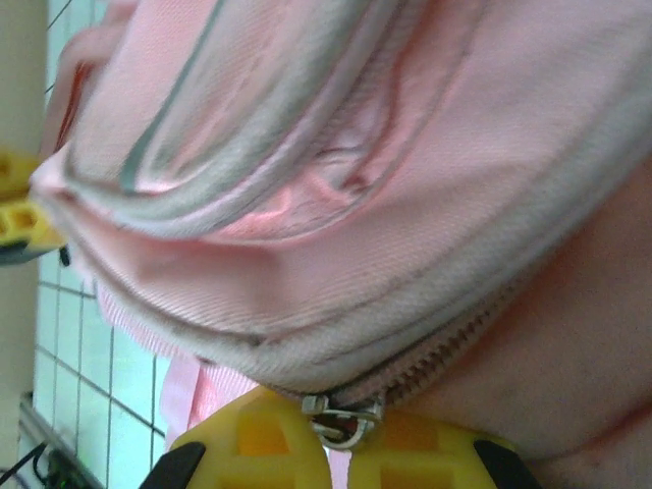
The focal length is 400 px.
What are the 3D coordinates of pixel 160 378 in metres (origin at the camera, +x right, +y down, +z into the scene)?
(-0.144, 0.113, 0.349)

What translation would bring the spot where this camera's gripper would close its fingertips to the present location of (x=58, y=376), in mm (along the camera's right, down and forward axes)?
(-369, 141, 454)

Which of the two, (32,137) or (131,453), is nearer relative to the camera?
(131,453)

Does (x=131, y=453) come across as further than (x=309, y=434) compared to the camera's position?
Yes

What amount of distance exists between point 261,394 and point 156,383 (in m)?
0.321

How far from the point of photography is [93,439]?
1.487ft

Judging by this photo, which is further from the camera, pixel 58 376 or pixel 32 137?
pixel 32 137

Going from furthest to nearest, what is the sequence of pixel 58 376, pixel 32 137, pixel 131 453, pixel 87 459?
pixel 32 137 > pixel 58 376 > pixel 87 459 > pixel 131 453

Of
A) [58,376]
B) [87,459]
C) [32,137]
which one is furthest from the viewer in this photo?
[32,137]

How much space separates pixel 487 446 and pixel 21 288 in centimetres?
81.3

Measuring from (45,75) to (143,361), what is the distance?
1.784ft

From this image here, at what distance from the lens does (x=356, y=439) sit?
0.066 metres

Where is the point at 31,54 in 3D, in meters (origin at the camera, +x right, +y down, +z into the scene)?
(-0.501, -0.330, 0.677)

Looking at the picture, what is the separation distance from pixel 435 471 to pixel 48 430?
0.691 meters

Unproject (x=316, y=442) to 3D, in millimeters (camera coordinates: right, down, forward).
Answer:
(-2, 31, 65)

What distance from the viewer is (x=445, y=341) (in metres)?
0.067

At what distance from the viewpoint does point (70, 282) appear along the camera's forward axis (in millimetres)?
521

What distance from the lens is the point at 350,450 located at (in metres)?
0.060

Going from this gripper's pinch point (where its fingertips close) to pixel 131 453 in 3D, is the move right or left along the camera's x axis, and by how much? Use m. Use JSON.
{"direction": "left", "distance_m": 0.189}

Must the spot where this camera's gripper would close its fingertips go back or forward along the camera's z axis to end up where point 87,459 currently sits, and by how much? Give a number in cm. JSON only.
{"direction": "forward", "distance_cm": 37.3}

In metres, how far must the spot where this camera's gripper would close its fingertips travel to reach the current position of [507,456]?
0.043

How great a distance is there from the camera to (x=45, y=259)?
1.985ft

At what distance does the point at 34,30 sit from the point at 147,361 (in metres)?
0.662

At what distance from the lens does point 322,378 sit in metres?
0.069

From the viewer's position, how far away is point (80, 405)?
0.485 m

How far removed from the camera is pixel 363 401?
7.2cm
